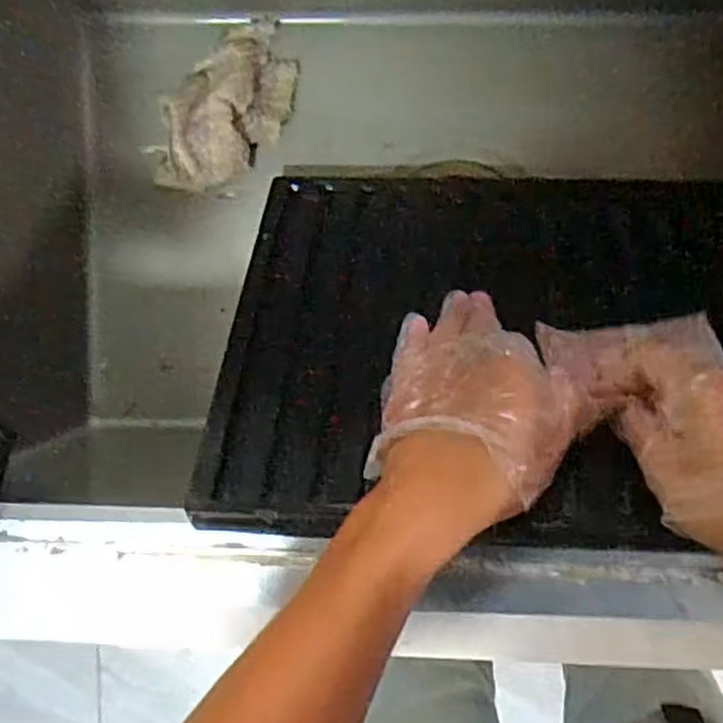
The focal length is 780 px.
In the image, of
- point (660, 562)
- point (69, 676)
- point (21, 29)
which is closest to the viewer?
point (660, 562)

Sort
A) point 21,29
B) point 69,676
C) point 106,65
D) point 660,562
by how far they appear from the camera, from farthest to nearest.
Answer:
1. point 69,676
2. point 106,65
3. point 21,29
4. point 660,562

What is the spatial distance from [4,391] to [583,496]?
405 millimetres

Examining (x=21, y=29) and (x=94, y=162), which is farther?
(x=94, y=162)

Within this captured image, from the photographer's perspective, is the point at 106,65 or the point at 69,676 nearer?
the point at 106,65

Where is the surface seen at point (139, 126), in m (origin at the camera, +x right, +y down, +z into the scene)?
(-0.191, -0.202, 0.680)

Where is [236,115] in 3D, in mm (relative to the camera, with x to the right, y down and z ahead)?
(-98, -194, 618)

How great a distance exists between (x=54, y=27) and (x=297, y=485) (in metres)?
0.406

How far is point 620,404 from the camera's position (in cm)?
41.0

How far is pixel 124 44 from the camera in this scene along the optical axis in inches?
25.65

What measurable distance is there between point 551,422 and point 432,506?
0.082 meters

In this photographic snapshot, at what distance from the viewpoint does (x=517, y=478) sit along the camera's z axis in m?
0.366

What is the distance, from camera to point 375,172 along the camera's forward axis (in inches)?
24.55

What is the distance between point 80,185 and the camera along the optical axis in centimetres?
63.7

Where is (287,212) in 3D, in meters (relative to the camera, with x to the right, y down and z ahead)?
(-0.055, -0.113, 0.590)

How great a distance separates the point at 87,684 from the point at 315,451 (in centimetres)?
108.9

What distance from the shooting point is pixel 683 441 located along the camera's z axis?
0.355 metres

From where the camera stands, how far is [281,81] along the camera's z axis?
626 mm

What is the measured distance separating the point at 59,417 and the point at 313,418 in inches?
10.43

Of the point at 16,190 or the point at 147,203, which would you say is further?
the point at 147,203

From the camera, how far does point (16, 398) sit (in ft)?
1.885

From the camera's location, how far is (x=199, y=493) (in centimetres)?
43.3

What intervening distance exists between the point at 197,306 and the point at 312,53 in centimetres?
25.0
